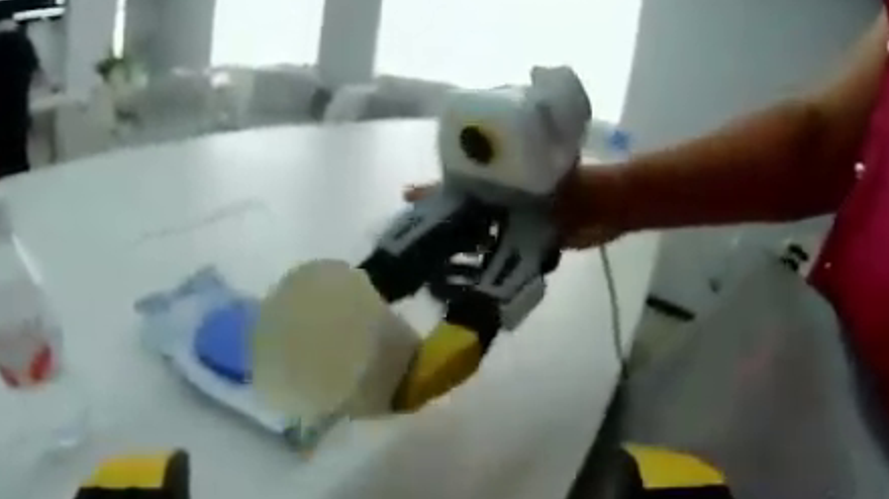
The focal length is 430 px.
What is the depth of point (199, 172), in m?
0.810
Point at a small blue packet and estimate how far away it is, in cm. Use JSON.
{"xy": [194, 324], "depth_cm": 35.2}
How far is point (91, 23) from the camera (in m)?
3.731
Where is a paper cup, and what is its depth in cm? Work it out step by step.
Pixel: (334, 350)
Edge pixels: (336, 261), (336, 413)
Apparent size = 413 − 261 = 152 px
Real size ≈ 6.3 cm
Depth = focal length × real size / apparent size = 430 × 6.3 / 152 = 17.8 cm
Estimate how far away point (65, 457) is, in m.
0.207
